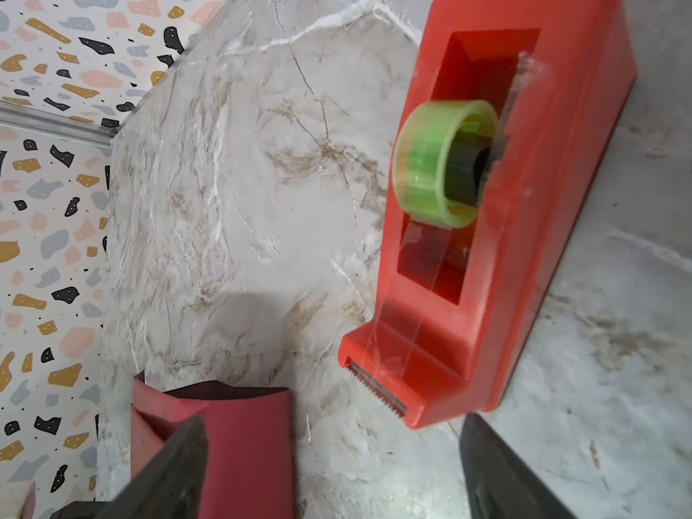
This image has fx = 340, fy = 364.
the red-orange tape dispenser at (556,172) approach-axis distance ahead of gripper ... 4.8 centimeters.
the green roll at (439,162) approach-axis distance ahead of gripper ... 4.4 centimeters.
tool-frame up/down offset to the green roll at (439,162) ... Up: 5.8 centimeters.
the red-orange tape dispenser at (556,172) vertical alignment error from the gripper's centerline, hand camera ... Up: 5.4 centimeters.
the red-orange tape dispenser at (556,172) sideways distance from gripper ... Right: 7.5 centimeters.
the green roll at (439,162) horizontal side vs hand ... Right.
